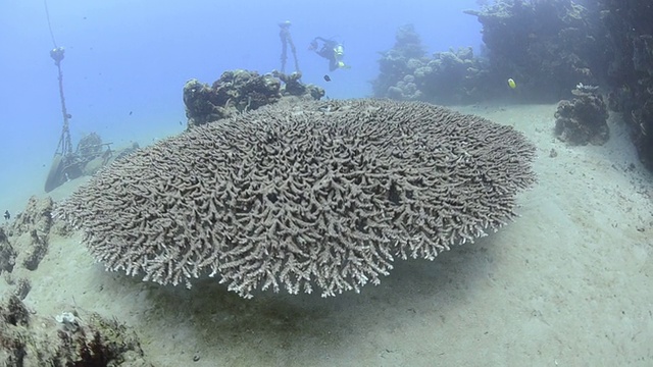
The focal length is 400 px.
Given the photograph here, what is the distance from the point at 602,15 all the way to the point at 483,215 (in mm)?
8606

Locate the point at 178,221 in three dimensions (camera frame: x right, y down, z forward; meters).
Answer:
(-1.26, 0.32, 3.40)

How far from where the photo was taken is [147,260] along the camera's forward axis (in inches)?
127

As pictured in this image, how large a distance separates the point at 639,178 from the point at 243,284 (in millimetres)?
6464

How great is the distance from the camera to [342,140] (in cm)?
428

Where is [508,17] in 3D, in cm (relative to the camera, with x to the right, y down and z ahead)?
(548, -499, 1207)

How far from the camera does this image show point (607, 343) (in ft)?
12.2

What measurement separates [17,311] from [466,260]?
3634 millimetres

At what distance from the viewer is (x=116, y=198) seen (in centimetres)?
405

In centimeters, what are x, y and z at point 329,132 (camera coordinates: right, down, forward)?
(3, -57, 447)

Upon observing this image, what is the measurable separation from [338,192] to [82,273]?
9.76ft

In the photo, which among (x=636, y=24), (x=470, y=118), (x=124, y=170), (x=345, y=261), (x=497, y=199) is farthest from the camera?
(x=636, y=24)

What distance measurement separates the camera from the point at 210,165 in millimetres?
4066

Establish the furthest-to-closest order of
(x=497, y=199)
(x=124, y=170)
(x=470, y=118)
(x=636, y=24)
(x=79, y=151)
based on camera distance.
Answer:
(x=79, y=151), (x=636, y=24), (x=470, y=118), (x=124, y=170), (x=497, y=199)

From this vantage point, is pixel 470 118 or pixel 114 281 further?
pixel 470 118

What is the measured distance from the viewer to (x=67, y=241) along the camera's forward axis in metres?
5.24

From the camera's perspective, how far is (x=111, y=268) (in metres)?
3.31

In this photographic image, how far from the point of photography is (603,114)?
7.63m

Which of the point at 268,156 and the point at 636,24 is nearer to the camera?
the point at 268,156

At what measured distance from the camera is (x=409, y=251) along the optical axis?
3.82m

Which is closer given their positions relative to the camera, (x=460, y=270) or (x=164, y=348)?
(x=164, y=348)

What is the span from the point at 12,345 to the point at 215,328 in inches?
66.6

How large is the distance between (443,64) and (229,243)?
13561mm
